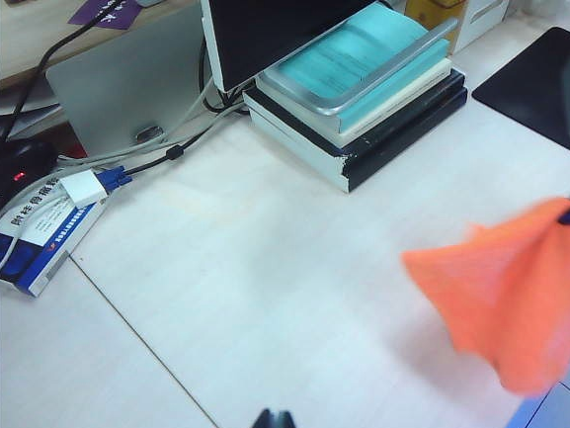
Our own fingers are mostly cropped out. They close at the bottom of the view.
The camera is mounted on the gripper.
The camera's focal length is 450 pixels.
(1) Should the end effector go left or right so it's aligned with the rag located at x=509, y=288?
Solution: right
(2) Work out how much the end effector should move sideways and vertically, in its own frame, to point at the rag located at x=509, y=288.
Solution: Right by 16.7 cm and down by 14.1 cm
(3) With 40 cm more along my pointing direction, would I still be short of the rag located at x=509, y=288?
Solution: No
